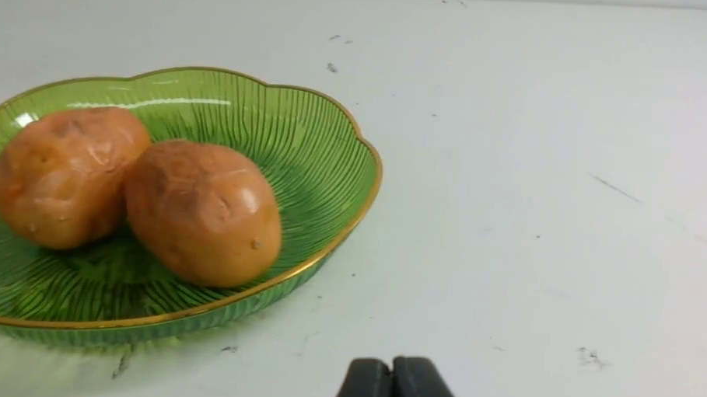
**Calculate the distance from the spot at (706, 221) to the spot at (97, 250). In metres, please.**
0.339 m

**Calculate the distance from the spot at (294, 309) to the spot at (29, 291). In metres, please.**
0.127 m

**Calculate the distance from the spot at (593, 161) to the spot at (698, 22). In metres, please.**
0.317 m

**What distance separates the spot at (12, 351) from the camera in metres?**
0.315 m

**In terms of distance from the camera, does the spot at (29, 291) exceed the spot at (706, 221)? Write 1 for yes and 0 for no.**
0

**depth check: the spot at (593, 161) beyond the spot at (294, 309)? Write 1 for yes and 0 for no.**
1

